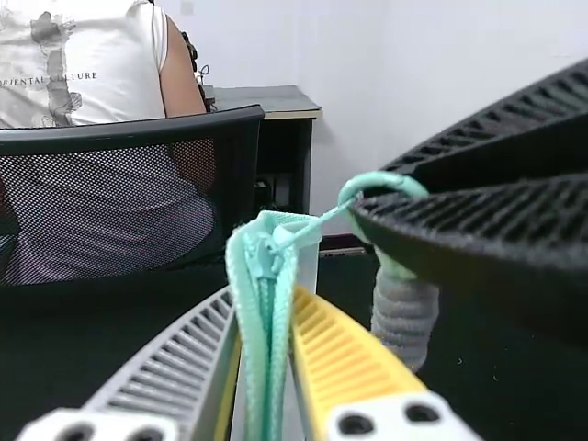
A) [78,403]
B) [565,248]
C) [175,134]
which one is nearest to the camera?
[565,248]

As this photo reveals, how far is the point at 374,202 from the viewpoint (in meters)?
0.100

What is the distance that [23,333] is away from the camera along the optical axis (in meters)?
0.359

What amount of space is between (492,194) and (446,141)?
0.092 feet

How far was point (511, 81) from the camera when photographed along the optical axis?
1010 mm

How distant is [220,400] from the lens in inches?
3.66

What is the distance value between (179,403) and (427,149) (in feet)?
0.261

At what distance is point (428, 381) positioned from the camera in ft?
1.089

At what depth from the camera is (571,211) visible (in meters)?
0.064

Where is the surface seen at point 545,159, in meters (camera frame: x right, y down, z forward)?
(0.054, -0.012, 0.087)

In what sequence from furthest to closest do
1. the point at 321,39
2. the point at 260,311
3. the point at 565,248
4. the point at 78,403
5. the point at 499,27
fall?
the point at 321,39, the point at 499,27, the point at 78,403, the point at 260,311, the point at 565,248

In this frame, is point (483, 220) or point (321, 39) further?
point (321, 39)

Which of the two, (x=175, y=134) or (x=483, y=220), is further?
(x=175, y=134)

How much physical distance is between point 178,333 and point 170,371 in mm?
11

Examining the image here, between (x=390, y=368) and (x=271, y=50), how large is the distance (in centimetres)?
154.5

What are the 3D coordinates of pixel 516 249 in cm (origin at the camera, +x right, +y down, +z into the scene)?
(3.6, 0.5, 6.5)

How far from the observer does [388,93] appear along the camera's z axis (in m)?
1.595

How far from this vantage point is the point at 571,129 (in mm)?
83

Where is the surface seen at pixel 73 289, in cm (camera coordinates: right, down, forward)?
(-20.5, 7.2, 40.8)

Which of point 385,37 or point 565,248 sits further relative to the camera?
point 385,37

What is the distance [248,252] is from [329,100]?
1619 mm

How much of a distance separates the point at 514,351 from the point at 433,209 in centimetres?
34.3

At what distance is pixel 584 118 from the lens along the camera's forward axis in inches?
3.20
